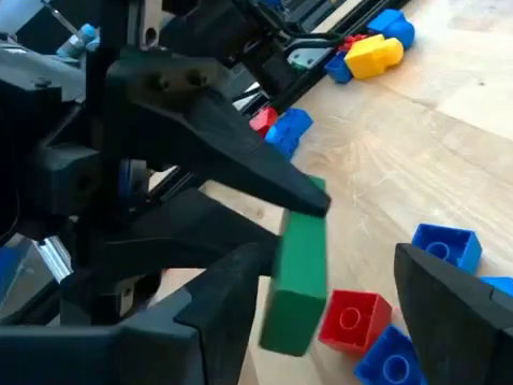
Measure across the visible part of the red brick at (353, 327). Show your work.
Physical size ≈ 3.6 cm
Endpoints: (345, 353), (366, 292)
Size in the image = sqrt((366 - 345)^2 + (353 - 292)^2) = 65 px
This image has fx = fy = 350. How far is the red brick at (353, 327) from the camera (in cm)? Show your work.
Depth = focal length * physical size / size in the image = 350 * 3.6 / 65 = 19.4 cm
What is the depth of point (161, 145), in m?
0.120
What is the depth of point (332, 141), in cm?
36.8
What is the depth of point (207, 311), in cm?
6.4
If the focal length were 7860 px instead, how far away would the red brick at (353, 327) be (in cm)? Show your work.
Depth = focal length * physical size / size in the image = 7860 * 3.6 / 65 = 435.3 cm
